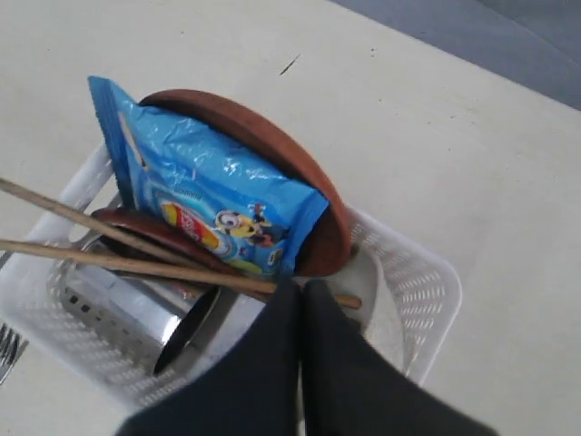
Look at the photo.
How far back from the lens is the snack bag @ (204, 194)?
That's 0.230 meters.
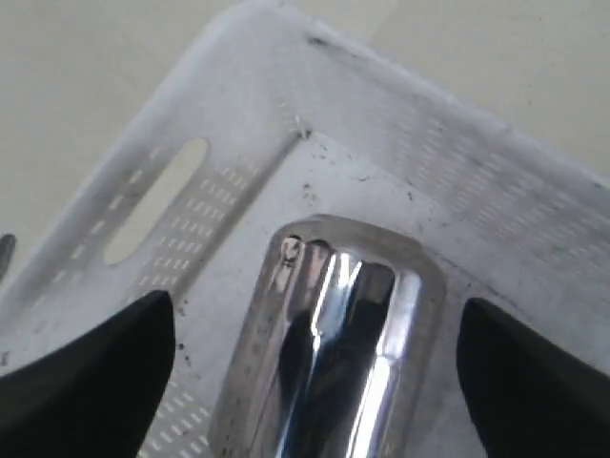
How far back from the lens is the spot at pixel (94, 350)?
That's 0.084 meters.
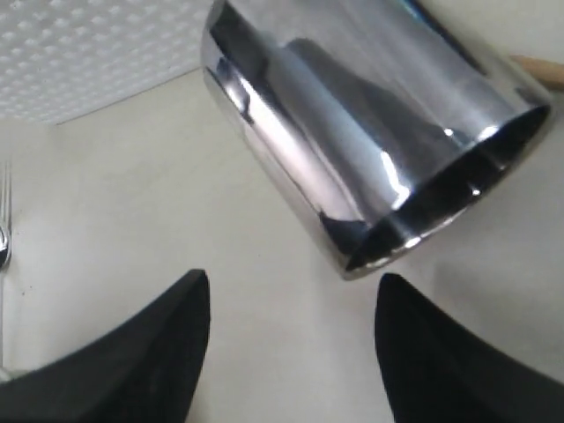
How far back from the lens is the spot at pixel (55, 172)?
That's 0.265 meters.
